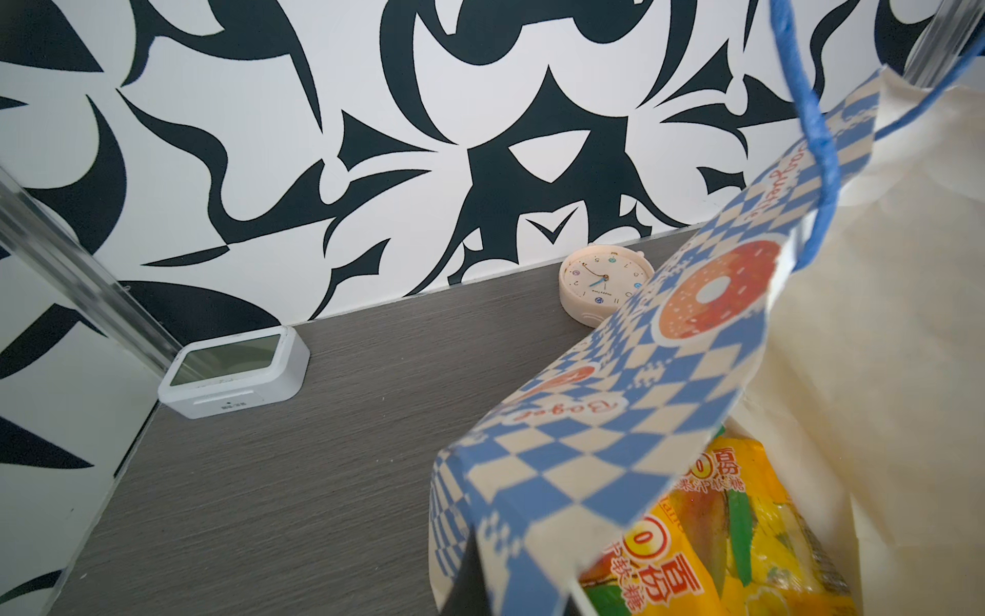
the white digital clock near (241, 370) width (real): 0.08m.
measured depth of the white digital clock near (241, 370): 0.39m.
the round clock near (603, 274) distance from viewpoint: 0.46m.
